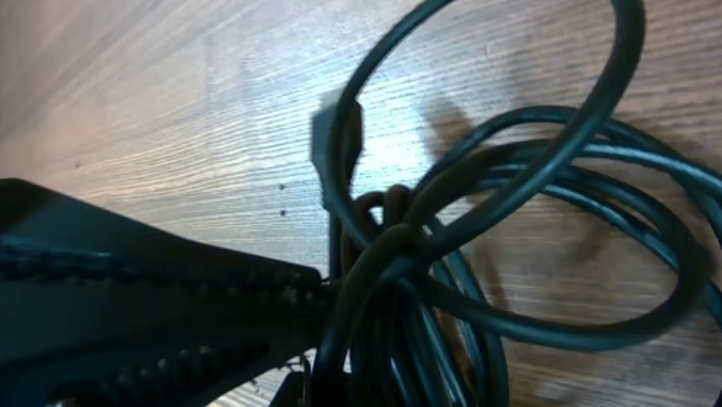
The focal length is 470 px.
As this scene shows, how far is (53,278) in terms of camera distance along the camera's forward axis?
9.2 centimetres

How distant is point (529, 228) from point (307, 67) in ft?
0.461

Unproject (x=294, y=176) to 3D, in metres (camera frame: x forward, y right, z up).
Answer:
(0.256, -0.037, 0.014)

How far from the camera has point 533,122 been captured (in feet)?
0.586

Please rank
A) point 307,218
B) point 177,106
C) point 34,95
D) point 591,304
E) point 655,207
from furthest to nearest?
point 34,95
point 177,106
point 307,218
point 591,304
point 655,207

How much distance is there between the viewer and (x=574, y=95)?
170 millimetres

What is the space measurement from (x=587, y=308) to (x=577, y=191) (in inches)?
1.65

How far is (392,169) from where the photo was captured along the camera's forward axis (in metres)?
0.216

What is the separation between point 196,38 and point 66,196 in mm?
243

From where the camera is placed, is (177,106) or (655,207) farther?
(177,106)

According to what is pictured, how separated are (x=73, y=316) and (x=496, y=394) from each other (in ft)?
0.413

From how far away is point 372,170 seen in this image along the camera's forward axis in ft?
0.731

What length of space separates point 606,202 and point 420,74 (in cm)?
9.2

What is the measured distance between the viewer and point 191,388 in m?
0.108

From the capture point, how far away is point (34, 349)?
0.073 m

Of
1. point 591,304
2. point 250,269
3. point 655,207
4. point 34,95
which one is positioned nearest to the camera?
point 250,269

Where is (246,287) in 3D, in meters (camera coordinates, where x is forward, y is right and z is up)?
(0.107, -0.027, -0.019)

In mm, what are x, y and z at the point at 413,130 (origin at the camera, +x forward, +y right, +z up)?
(210, 22, 32)

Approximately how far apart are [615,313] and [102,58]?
16.95 inches

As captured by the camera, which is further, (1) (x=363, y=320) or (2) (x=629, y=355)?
(2) (x=629, y=355)

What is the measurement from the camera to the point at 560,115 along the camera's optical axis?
0.167m

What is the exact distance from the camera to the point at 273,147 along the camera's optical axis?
0.266m

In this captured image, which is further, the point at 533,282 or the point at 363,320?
the point at 533,282
